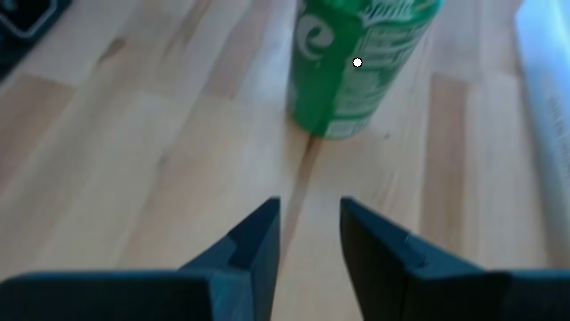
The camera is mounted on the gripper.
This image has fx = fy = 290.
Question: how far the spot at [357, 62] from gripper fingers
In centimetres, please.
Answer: 7.3 centimeters.

